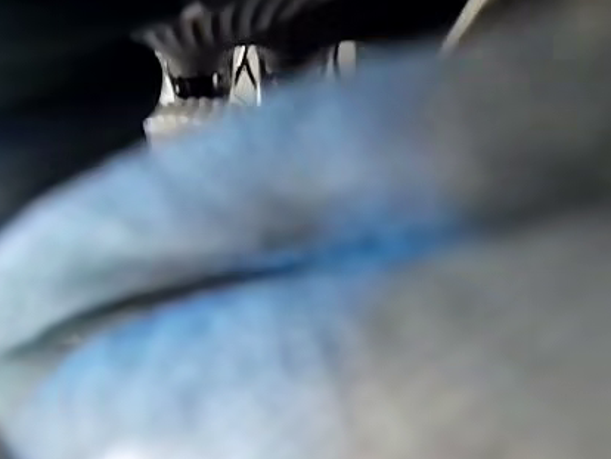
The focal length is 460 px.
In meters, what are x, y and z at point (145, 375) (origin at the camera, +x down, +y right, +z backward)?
(0.019, -0.020, -0.056)

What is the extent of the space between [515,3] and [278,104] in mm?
84

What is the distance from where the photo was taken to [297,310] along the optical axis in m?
0.06

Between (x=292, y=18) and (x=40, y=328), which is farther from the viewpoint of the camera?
(x=292, y=18)

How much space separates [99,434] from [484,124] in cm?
6.1

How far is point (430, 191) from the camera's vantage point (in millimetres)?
61

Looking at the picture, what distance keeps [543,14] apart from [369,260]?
0.275ft

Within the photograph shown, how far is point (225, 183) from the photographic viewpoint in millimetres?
58

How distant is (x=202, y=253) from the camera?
2.34 inches

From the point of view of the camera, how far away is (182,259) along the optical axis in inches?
2.33

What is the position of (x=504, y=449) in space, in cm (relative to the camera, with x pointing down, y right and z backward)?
(2.2, 2.0, -4.9)

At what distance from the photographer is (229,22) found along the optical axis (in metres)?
0.09

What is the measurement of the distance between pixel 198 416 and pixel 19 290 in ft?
0.10

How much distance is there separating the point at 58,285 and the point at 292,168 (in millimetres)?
34

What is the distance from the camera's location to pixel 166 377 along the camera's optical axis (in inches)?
2.18

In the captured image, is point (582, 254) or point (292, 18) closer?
point (582, 254)

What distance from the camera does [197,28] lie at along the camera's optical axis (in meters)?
0.09

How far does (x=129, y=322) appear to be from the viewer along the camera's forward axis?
0.197ft

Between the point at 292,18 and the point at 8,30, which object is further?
the point at 292,18

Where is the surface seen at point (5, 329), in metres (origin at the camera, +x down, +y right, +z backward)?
(0.014, -0.041, -0.058)
